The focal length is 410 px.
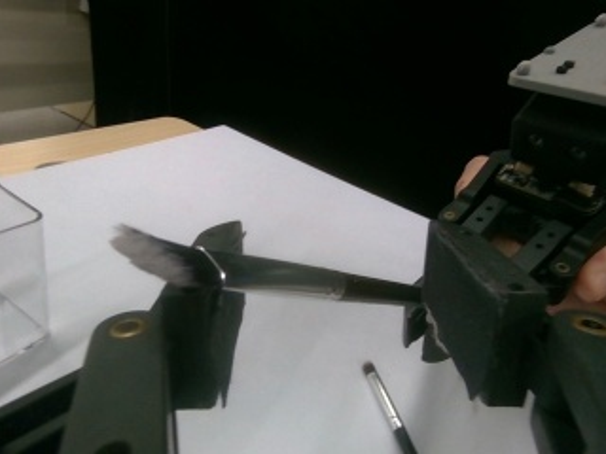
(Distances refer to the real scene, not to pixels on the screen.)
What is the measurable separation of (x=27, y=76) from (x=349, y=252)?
1557 millimetres

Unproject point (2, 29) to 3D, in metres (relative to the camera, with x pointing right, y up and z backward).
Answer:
(-0.970, 0.640, -1.301)

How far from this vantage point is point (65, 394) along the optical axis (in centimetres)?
6.5

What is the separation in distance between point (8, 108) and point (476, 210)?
171.3 centimetres

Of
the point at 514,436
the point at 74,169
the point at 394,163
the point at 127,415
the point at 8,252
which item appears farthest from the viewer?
the point at 394,163

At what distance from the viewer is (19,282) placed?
8.14 inches

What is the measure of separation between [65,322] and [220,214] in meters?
0.184

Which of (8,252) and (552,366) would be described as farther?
(8,252)

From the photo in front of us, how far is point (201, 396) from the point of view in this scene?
3.03 inches

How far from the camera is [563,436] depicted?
0.065 m

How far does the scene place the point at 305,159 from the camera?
1.211 metres

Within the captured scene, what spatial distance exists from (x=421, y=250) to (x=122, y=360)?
0.422 metres

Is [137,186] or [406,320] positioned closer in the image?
[406,320]

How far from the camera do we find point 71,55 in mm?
1551

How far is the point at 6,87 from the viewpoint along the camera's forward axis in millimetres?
1393

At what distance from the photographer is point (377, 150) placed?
3.516 feet

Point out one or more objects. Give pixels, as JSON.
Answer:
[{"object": "handle", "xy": [292, 279]}, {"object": "grey-white bristles", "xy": [150, 256]}]

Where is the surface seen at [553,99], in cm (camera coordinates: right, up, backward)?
(11.4, 5.8, -18.7)
